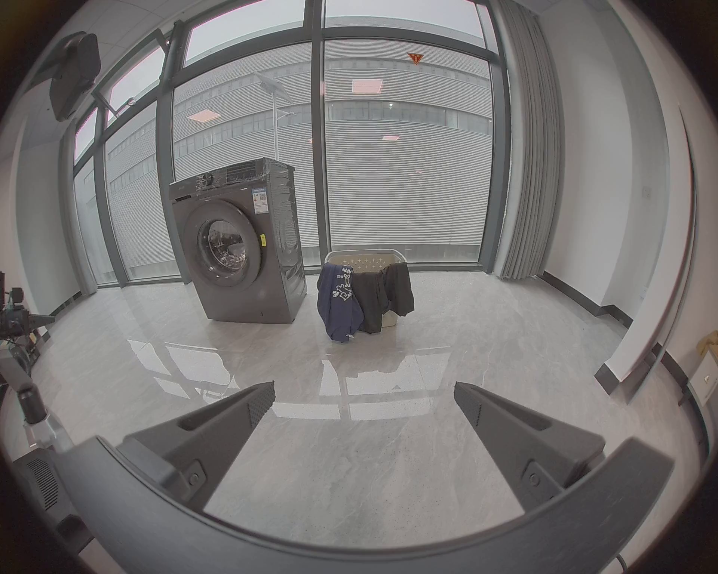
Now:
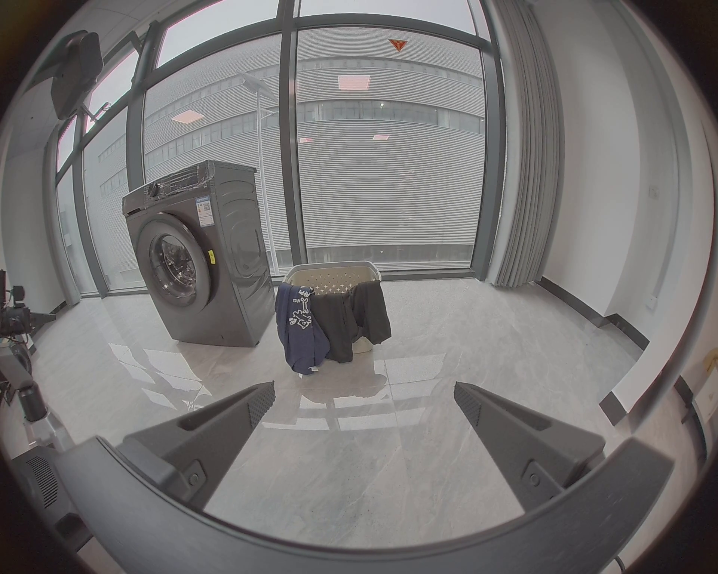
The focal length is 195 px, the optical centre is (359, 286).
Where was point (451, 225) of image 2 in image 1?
[459, 223]
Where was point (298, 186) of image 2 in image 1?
[325, 185]
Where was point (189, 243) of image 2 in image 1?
[242, 227]
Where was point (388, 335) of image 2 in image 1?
[412, 309]
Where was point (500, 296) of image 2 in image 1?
[505, 287]
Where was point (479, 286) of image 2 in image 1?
[486, 278]
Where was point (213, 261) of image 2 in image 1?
[264, 244]
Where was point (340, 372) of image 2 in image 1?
[370, 341]
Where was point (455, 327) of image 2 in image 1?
[465, 309]
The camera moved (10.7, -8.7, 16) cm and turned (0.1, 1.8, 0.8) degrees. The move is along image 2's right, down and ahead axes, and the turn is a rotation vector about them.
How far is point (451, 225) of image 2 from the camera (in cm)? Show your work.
In image 1: (459, 223)
Lens distortion: too large to triangulate
Estimated depth ≈ 145.7 cm
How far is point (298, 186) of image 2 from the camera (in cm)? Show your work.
In image 1: (325, 185)
Lens distortion: too large to triangulate
Estimated depth ≈ 123.8 cm
